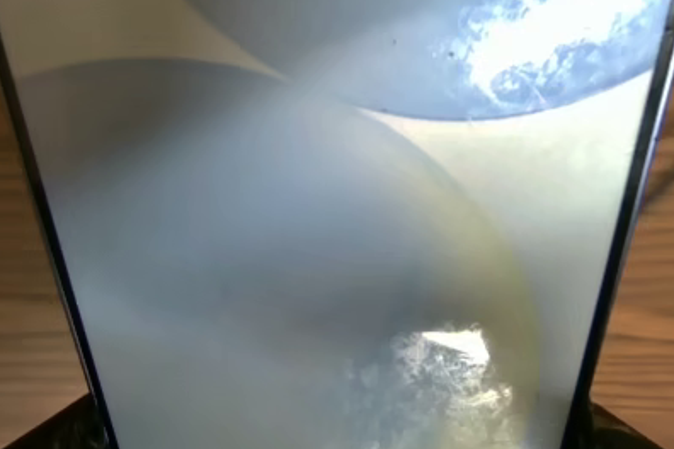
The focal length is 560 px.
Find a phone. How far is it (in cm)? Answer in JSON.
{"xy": [336, 107], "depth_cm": 6.2}
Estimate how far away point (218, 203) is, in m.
0.07
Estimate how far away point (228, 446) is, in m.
0.08
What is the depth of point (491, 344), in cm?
7.5
